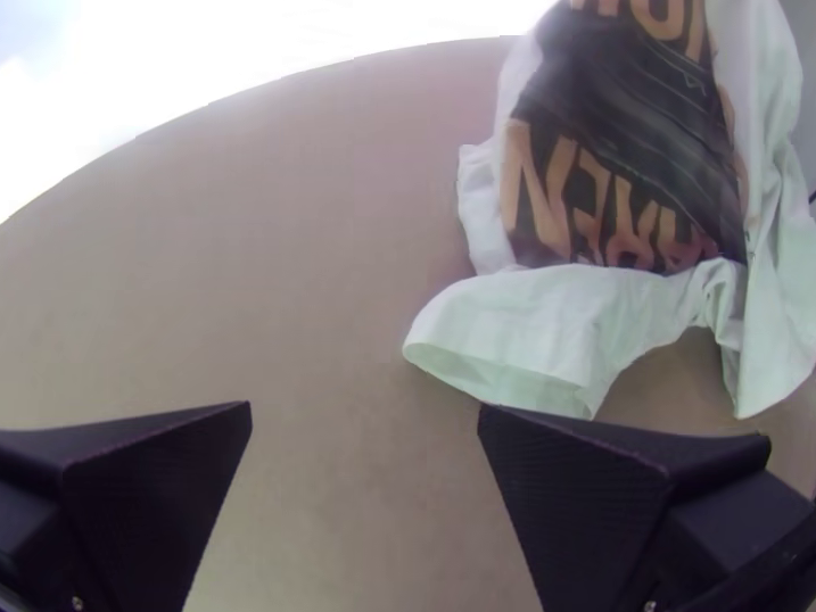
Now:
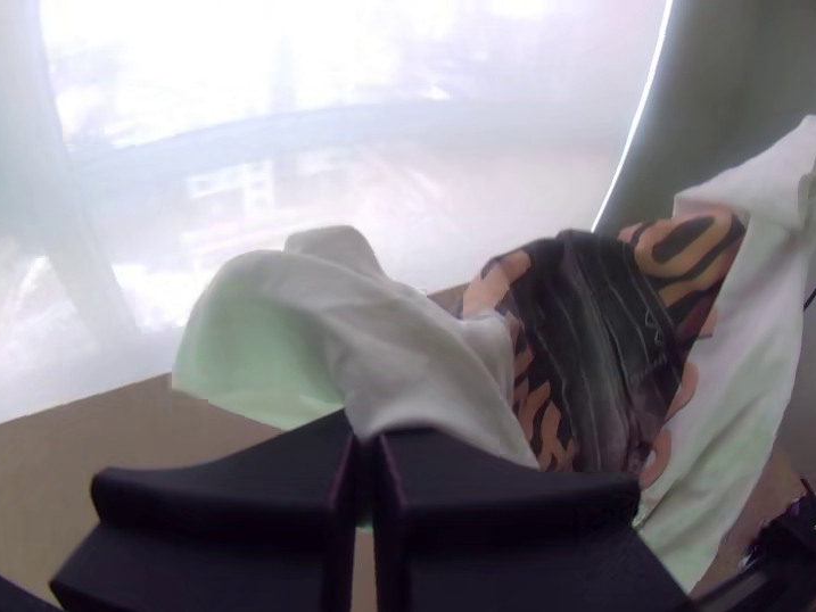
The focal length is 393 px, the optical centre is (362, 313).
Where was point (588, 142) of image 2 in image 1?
out of view
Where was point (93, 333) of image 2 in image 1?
[84, 147]
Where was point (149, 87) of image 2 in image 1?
out of view
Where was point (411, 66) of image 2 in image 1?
out of view
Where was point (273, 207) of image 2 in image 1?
out of view
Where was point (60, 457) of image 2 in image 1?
[31, 242]
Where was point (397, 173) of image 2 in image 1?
out of view
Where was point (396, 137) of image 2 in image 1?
out of view
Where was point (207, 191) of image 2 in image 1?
out of view
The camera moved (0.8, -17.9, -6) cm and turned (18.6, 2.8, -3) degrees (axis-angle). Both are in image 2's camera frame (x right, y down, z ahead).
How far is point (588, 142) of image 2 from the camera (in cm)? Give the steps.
Same point in image 1: out of view, so can't triangulate
Depth ≈ 79.2 cm
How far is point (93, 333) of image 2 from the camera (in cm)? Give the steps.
Same point in image 1: (84, 147)
Lens distortion: too large to triangulate
Depth ≈ 61.6 cm
